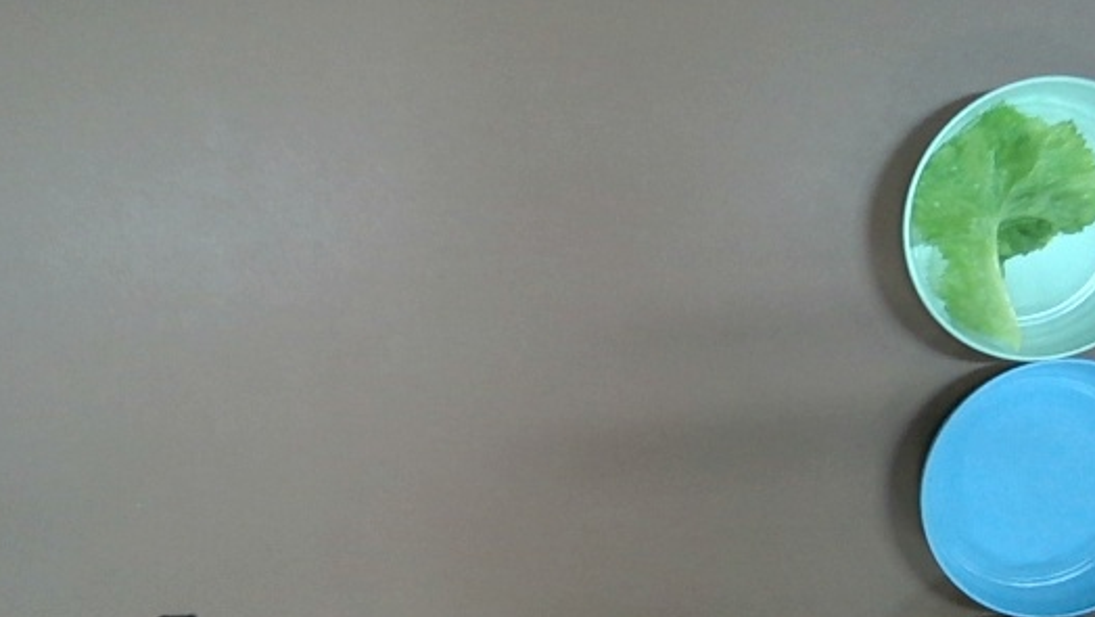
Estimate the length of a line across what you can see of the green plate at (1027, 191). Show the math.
Real span ≈ 19.9 cm
Endpoints: (1027, 80), (1027, 360)
Span in the image = 360 − 80 = 280 px
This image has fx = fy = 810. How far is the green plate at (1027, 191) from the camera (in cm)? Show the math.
Depth = focal length × real span ÷ span in the image = 810 × 19.9 ÷ 280 = 57.6 cm
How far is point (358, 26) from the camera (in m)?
0.58
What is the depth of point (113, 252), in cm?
59.5
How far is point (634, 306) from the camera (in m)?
0.60
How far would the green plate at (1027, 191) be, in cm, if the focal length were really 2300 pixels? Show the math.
Depth = focal length × real span ÷ span in the image = 2300 × 19.9 ÷ 280 = 163.5 cm
